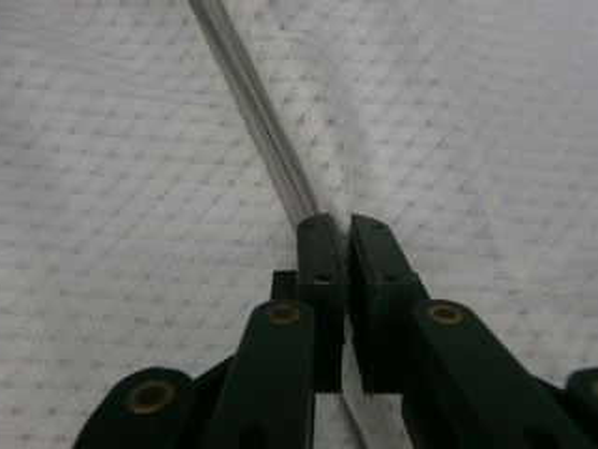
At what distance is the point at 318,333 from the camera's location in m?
0.076

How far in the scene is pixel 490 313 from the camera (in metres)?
0.122

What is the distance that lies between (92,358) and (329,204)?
77 millimetres

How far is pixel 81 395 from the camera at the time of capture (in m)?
0.104

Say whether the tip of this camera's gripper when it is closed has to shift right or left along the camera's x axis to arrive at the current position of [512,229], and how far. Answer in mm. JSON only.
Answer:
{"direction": "right", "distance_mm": 55}

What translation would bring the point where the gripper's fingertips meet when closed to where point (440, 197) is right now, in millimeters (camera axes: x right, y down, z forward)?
(33, -15, 13)

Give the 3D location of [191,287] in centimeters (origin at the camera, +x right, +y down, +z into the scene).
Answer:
(-3.1, 1.8, 11.8)

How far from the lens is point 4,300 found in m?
0.110

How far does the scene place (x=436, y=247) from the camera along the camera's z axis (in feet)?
0.408

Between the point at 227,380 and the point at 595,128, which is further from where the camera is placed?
the point at 595,128

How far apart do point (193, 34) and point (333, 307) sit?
0.339ft

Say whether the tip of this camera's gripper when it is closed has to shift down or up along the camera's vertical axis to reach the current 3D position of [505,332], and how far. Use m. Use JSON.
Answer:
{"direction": "down", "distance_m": 0.026}

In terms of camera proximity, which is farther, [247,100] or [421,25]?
[421,25]

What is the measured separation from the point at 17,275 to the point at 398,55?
0.131 meters

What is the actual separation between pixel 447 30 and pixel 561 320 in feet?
0.322

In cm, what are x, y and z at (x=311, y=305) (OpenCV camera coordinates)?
(0.2, 1.5, 7.6)

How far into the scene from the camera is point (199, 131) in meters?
0.119

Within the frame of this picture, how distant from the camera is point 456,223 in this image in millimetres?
124

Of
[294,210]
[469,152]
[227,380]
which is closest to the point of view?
[227,380]

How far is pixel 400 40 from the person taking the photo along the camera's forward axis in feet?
0.428

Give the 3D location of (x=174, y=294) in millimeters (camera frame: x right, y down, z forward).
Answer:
(-36, 20, 117)

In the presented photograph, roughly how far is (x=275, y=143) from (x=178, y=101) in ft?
0.134

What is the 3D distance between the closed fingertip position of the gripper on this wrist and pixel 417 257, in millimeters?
29

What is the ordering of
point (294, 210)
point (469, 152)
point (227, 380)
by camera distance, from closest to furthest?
point (227, 380), point (294, 210), point (469, 152)

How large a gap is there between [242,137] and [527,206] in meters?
0.089

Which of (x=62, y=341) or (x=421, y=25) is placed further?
(x=421, y=25)

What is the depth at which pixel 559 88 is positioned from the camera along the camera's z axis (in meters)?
0.131
